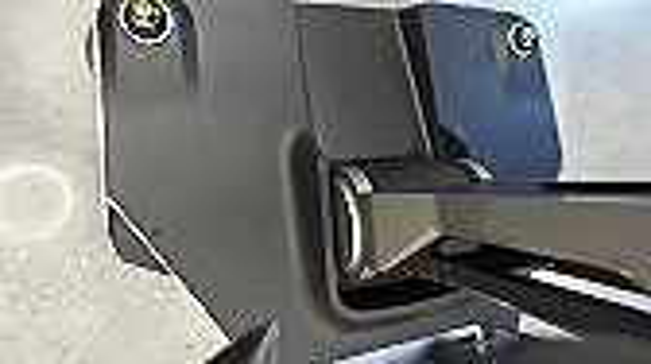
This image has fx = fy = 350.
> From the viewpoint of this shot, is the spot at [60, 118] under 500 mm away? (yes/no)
No
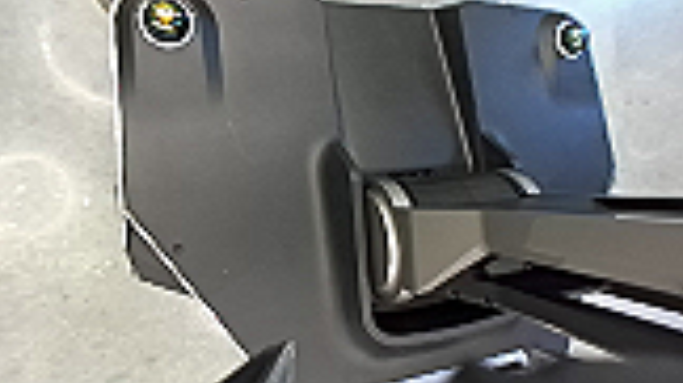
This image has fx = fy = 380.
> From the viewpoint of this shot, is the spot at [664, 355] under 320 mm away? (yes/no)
Yes
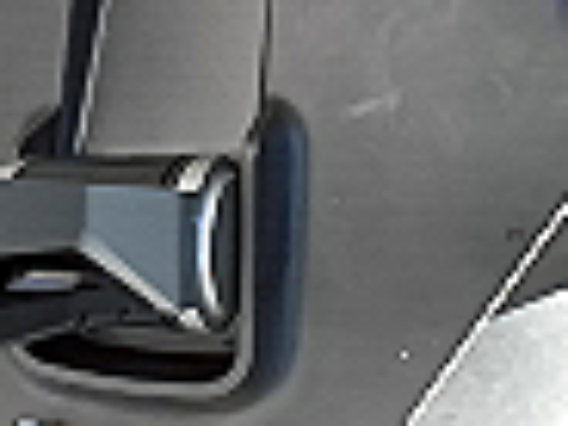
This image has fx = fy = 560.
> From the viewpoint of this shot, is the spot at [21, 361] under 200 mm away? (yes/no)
No
